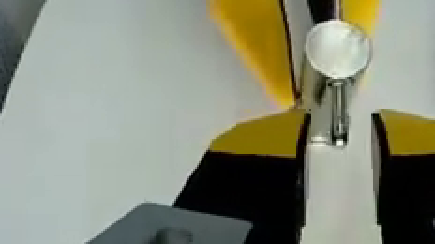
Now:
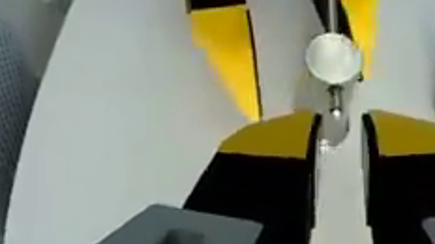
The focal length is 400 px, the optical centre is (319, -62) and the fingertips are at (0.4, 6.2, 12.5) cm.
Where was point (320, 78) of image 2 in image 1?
[320, 72]
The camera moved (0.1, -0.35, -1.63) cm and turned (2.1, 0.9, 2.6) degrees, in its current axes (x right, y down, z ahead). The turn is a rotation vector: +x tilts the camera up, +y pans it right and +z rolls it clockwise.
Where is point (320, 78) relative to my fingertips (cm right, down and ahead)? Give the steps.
In image 1: (320, 72)
Lens distortion: too large to triangulate
Depth by eye ≈ 11.9 cm
Right of the camera ≈ 0.0 cm
Down from the camera ≈ 4.4 cm
From the fingertips = (right, down, depth) - fingertips = (0.0, 4.4, 11.9) - (0.4, 6.2, 12.5) = (-0.4, -1.8, -0.6) cm
Is that point where the fingertips would close? no
